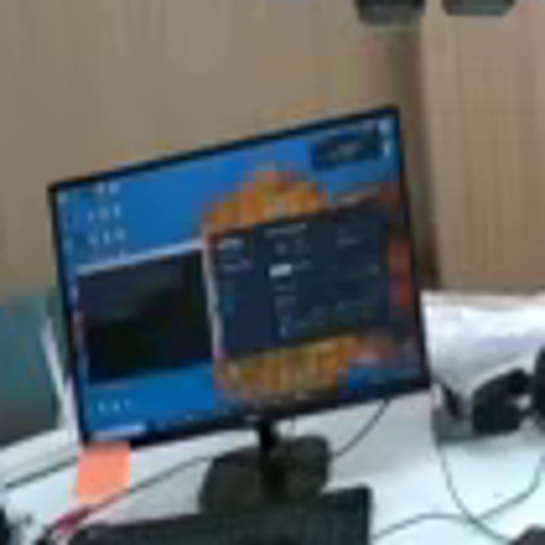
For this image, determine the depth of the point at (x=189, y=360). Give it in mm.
1100 mm.
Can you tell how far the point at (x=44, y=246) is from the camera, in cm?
277.8 cm.
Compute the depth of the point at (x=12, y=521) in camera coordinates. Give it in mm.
1165 mm.
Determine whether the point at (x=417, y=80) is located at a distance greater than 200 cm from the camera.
Yes.
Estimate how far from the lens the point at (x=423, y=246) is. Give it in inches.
103.4 in.
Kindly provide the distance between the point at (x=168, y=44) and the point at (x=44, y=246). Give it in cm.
74.2 cm.
